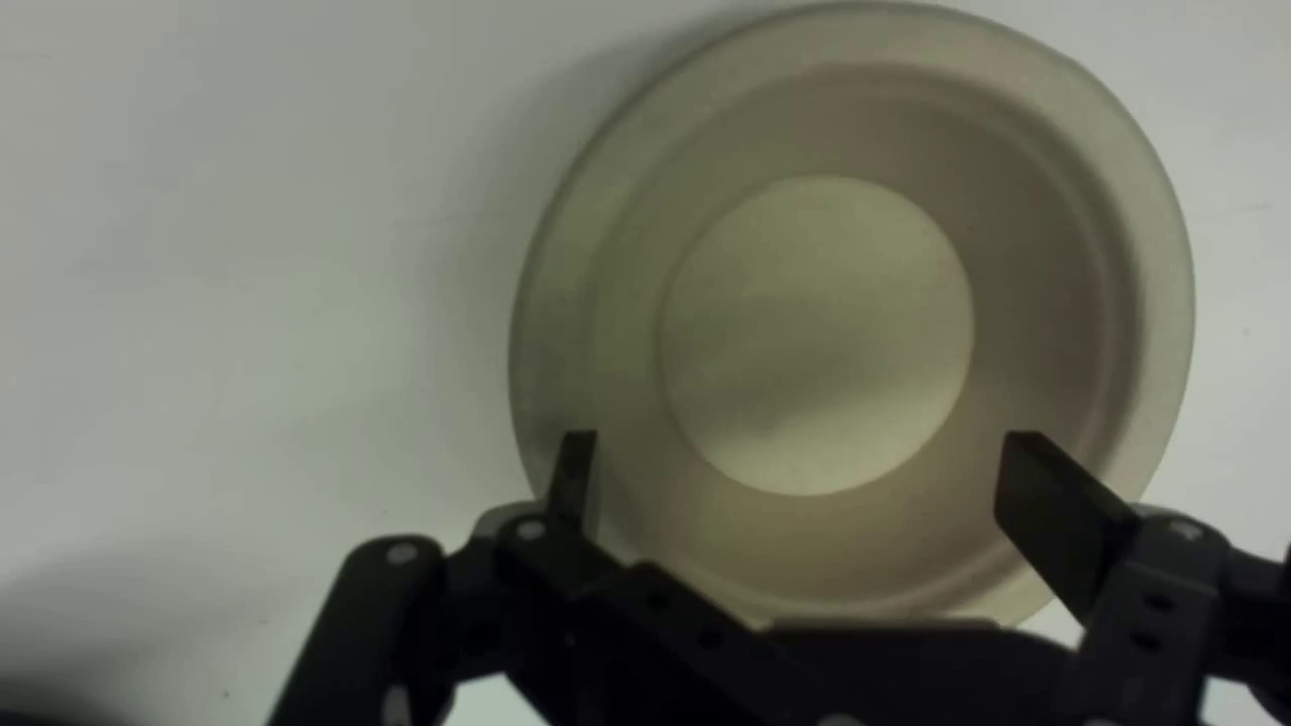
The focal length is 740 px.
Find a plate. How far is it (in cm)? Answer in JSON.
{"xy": [823, 322], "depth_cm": 20.4}
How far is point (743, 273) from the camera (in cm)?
19.9
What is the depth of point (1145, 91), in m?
0.196
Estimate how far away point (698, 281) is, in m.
0.198
